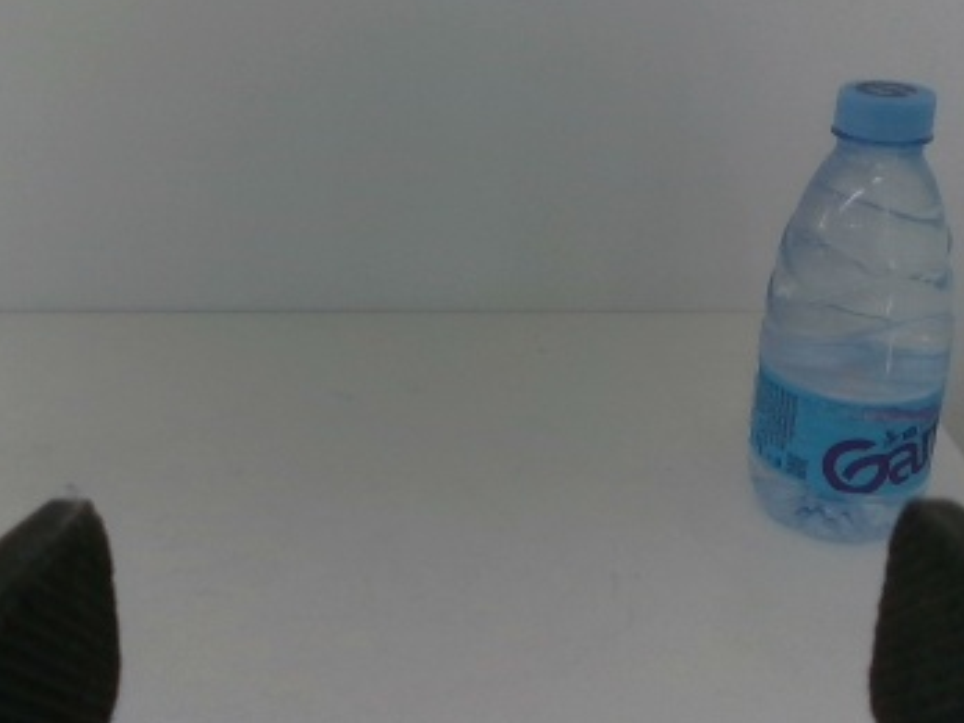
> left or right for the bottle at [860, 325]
Right
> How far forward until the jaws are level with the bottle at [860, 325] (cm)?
About 30.2 cm
